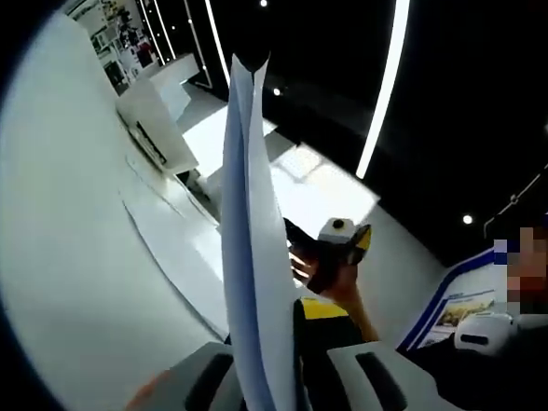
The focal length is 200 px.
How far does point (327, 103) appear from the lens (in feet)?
8.937

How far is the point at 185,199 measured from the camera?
81.9 centimetres

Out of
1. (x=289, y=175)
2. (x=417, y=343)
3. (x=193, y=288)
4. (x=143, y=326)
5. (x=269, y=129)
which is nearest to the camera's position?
(x=143, y=326)

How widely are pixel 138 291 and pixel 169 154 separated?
0.705 meters

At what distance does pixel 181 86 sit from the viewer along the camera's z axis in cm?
76.9

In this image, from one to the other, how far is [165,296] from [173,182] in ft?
2.470

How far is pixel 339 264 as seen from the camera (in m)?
0.327

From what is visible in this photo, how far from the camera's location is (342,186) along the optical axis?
9.660 ft

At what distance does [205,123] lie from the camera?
4.163 meters

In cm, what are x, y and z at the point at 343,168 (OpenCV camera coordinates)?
(116.0, -63.1, 312.2)

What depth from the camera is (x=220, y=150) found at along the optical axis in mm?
3637

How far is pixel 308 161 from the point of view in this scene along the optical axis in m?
3.256

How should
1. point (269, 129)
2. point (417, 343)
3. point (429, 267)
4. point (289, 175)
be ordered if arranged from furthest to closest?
point (269, 129) → point (289, 175) → point (429, 267) → point (417, 343)

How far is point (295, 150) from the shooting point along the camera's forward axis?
3409 mm

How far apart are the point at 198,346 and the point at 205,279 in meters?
0.187

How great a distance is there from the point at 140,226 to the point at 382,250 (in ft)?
9.034

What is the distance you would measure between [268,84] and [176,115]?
322.4 centimetres

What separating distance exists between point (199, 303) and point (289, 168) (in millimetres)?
3121

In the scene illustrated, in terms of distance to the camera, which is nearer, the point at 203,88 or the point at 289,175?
the point at 289,175

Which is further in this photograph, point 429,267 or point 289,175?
point 289,175

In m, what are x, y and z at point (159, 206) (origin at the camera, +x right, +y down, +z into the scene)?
(-0.247, 0.002, 0.372)

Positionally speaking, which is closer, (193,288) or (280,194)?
(193,288)

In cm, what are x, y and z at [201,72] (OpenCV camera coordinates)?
(-226.6, -397.7, 462.9)
